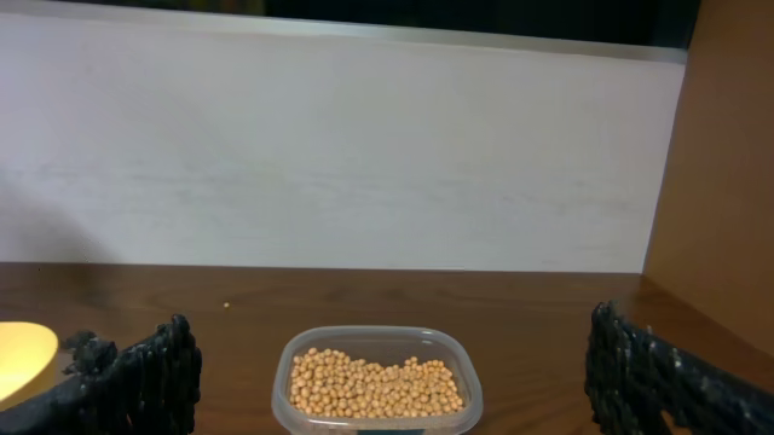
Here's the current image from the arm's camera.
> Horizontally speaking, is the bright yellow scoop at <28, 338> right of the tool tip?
no
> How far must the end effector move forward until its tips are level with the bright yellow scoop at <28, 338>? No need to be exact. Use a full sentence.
Ignoring sideways offset, the bright yellow scoop at <28, 338> is ahead of the fingertips along the gripper's pointing direction by 17 centimeters.
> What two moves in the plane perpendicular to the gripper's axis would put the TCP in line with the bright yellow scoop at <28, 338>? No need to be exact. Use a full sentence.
To center the bright yellow scoop at <28, 338> on the tool axis, the gripper moves 29 centimeters left and 15 centimeters down.
